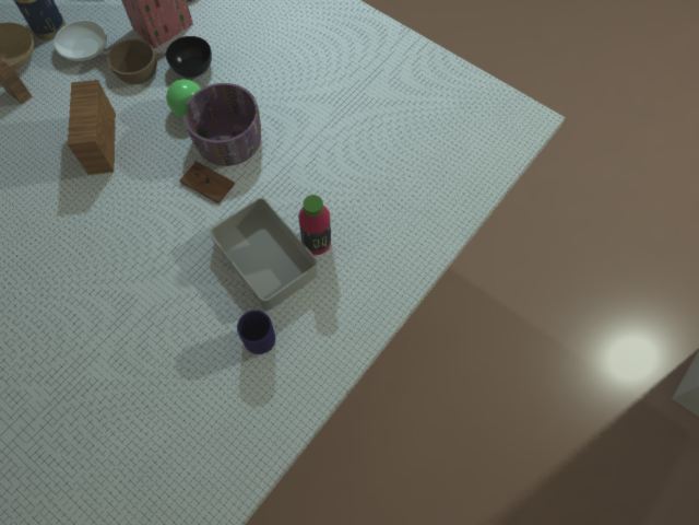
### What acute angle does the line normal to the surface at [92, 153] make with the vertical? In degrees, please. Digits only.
90

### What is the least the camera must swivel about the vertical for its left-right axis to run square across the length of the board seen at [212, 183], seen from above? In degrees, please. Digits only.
59

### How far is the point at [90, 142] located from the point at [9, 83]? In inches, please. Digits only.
9.6

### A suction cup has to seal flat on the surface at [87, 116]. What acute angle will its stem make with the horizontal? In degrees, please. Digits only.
90

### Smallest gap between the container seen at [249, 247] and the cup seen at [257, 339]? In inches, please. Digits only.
0.9

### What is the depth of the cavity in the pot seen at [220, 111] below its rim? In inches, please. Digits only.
2.9

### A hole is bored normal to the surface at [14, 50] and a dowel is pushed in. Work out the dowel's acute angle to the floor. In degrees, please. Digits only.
88

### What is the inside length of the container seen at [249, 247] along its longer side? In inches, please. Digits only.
6.1

